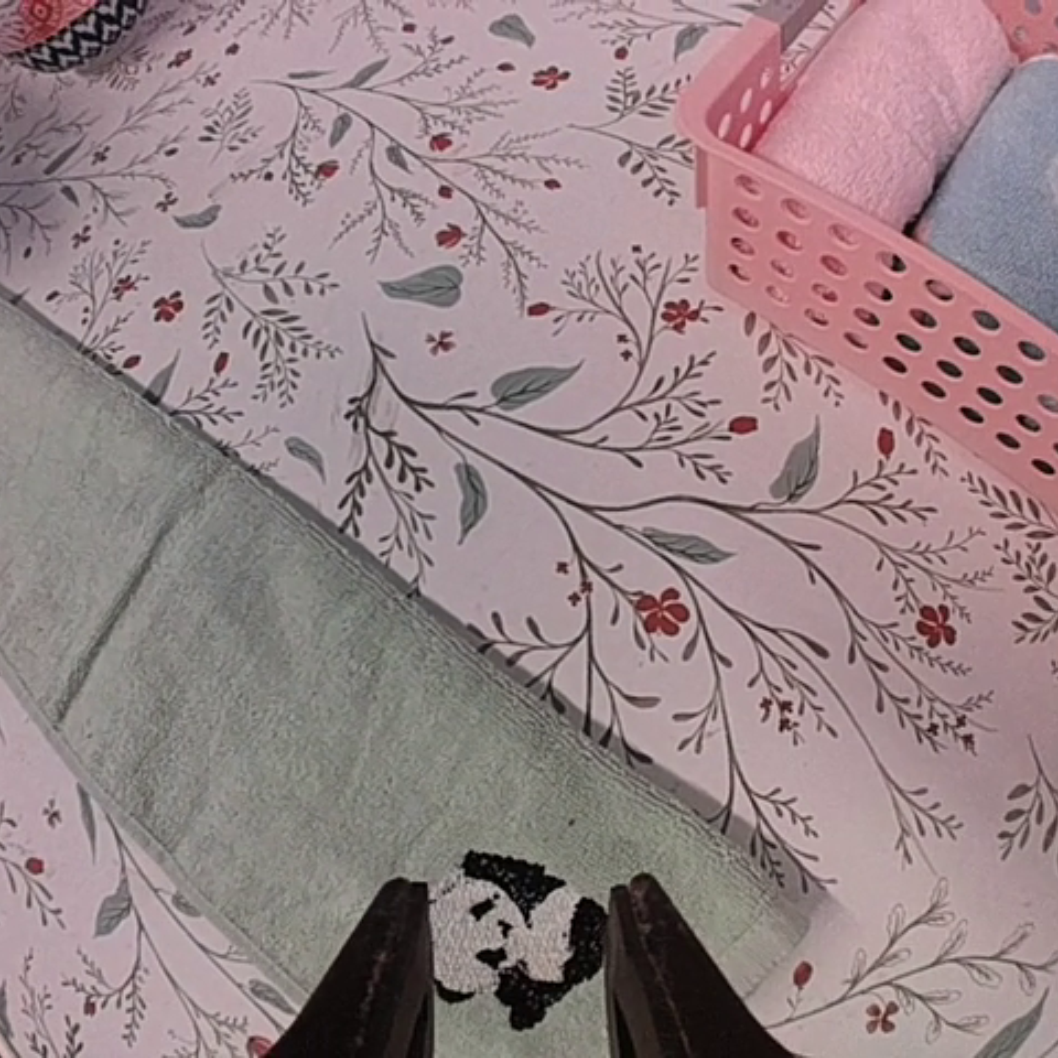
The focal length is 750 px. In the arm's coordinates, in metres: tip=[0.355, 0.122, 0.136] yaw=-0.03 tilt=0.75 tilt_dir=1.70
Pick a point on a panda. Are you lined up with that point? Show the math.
Panda: pixel (516, 937)
Going straight down, the gripper lands at: (580, 819)
Gap right in the image ≈ -0.020 m
Gap up in the image ≈ -0.038 m
Image right, in the arm's axes = (cos(yaw), sin(yaw)) = (cos(-0.03), sin(-0.03)) = (1.000, -0.030)
Image up, in the arm's axes = (-sin(yaw), cos(yaw)) = (0.030, 1.000)
Move = gap right · image right + gap up · image up = -0.020 · (1.000, -0.030) + (-0.038) · (0.030, 1.000) = (-0.021, -0.037) m
New position = tip + move = (0.355, 0.122) + (-0.021, -0.037) = (0.334, 0.085) m
Distance to move = √((-0.021)² + (-0.037)²) = 0.043 m
Lined up (within 0.02 m)? 0.043 ≥ 0.02, so no
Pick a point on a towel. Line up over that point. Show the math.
Towel: pixel (292, 728)
Going straight down, the gripper lands at: (580, 819)
Gap right in the image ≈ -0.095 m
Gap up in the image ≈ 0.028 m
Image right, in the arm's axes = (cos(yaw), sin(yaw)) = (cos(-0.03), sin(-0.03)) = (1.000, -0.030)
Image up, in the arm's axes = (-sin(yaw), cos(yaw)) = (0.030, 1.000)
Move = gap right · image right + gap up · image up = -0.095 · (1.000, -0.030) + 0.028 · (0.030, 1.000) = (-0.094, 0.031) m
New position = tip + move = (0.355, 0.122) + (-0.094, 0.031) = (0.261, 0.153) m
Distance to move = √((-0.094)² + 0.031²) = 0.099 m
Lined up before moving (within 0.02 m)? 0.099 ≥ 0.02, so no
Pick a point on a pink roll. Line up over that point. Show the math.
Pink roll: pixel (898, 87)
Going straight down, the gripper lands at: (580, 819)
Gap right in the image ≈ 0.126 m
Gap up in the image ≈ 0.218 m
Image right, in the arm's axes = (cos(yaw), sin(yaw)) = (cos(-0.03), sin(-0.03)) = (1.000, -0.030)
Image up, in the arm's axes = (-sin(yaw), cos(yaw)) = (0.030, 1.000)
Move = gap right · image right + gap up · image up = 0.126 · (1.000, -0.030) + 0.218 · (0.030, 1.000) = (0.133, 0.214) m
New position = tip + move = (0.355, 0.122) + (0.133, 0.214) = (0.488, 0.336) m
Distance to move = √(0.133² + 0.214²) = 0.252 m
Lined up before moving (within 0.02 m)? 0.252 ≥ 0.02, so no
